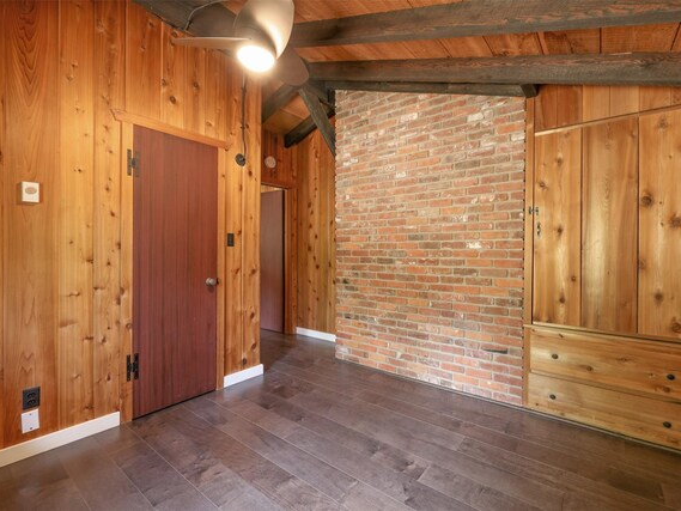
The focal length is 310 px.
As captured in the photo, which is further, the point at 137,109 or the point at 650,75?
the point at 137,109

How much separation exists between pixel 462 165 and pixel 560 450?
2.16 meters

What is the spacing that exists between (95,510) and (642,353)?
3.19 meters

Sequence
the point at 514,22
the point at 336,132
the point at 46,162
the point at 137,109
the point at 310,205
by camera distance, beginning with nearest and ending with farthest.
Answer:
the point at 514,22 → the point at 46,162 → the point at 137,109 → the point at 336,132 → the point at 310,205

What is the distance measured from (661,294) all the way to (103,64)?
12.9ft

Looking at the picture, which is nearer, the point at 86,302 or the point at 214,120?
the point at 86,302

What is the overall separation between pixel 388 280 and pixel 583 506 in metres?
2.09

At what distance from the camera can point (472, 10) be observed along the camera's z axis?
1.72 meters

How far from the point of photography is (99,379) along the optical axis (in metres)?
2.19

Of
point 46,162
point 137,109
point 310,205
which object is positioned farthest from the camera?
point 310,205

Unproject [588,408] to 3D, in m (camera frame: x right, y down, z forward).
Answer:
(1.74, 1.08, 2.11)

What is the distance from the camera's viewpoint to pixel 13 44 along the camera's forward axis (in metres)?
1.87

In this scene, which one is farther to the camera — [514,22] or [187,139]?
[187,139]

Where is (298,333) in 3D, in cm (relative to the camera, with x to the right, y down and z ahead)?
(-61, 116, 473)

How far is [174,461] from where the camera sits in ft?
6.11

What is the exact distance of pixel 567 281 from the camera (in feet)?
7.21

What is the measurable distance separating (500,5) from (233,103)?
2.22m

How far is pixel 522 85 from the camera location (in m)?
2.28

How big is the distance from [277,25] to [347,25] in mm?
690

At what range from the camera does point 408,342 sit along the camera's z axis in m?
3.01

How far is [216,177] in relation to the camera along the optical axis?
2769mm

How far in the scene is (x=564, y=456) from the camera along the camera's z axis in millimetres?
1803

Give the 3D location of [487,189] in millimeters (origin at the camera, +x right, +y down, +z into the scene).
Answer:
(1227, -547, 2532)
